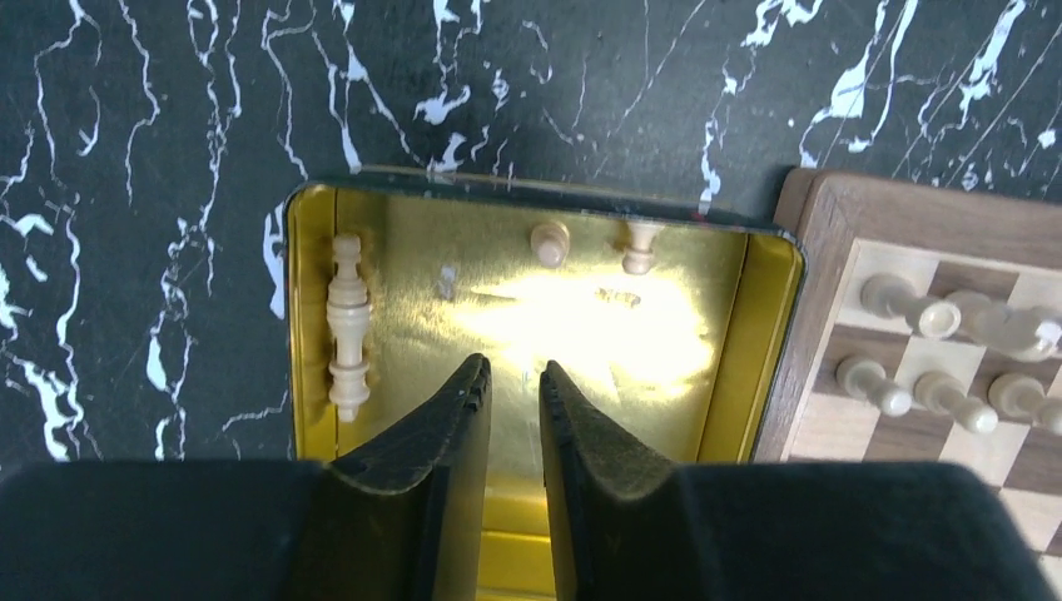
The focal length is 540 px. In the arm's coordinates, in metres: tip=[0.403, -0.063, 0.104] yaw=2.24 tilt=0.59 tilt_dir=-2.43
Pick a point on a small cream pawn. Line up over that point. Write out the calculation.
Small cream pawn: at (942, 397)
Where the gripper would land: (521, 292)
Error right in the image: about 0.161 m
Error up in the image: about -0.030 m
Image right, in the arm's axes = (cos(yaw), sin(yaw)) = (cos(2.24), sin(2.24)) = (-0.620, 0.784)
Image up, in the arm's axes = (-sin(yaw), cos(yaw)) = (-0.784, -0.620)
Move = error right * image right + error up * image up = 0.161 * (-0.620, 0.784) + (-0.030) * (-0.784, -0.620) = (-0.076, 0.145) m
Target = tip + move = (0.403, -0.063) + (-0.076, 0.145) = (0.327, 0.082) m
Distance to move = sqrt((-0.076)^2 + 0.145^2) = 0.164 m
Lined up before the move (within 0.02 m)? 0.164 >= 0.02, so no
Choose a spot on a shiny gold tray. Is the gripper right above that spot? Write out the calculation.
Shiny gold tray: at (665, 337)
Where the gripper would land: (521, 292)
Error right in the image: about 0.062 m
Error up in the image: about -0.018 m
Image right, in the arm's axes = (cos(yaw), sin(yaw)) = (cos(2.24), sin(2.24)) = (-0.620, 0.784)
Image up, in the arm's axes = (-sin(yaw), cos(yaw)) = (-0.784, -0.620)
Move = error right * image right + error up * image up = 0.062 * (-0.620, 0.784) + (-0.018) * (-0.784, -0.620) = (-0.024, 0.060) m
Target = tip + move = (0.403, -0.063) + (-0.024, 0.060) = (0.379, -0.003) m
Distance to move = sqrt((-0.024)^2 + 0.060^2) = 0.065 m
Lined up (within 0.02 m)? 0.065 >= 0.02, so no
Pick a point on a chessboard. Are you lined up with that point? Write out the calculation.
Chessboard: at (957, 241)
Where the gripper would land: (521, 292)
Error right in the image: about 0.160 m
Error up in the image: about 0.028 m
Image right, in the arm's axes = (cos(yaw), sin(yaw)) = (cos(2.24), sin(2.24)) = (-0.620, 0.784)
Image up, in the arm's axes = (-sin(yaw), cos(yaw)) = (-0.784, -0.620)
Move = error right * image right + error up * image up = 0.160 * (-0.620, 0.784) + 0.028 * (-0.784, -0.620) = (-0.121, 0.108) m
Target = tip + move = (0.403, -0.063) + (-0.121, 0.108) = (0.282, 0.045) m
Distance to move = sqrt((-0.121)^2 + 0.108^2) = 0.162 m
Lined up (within 0.02 m)? 0.162 >= 0.02, so no
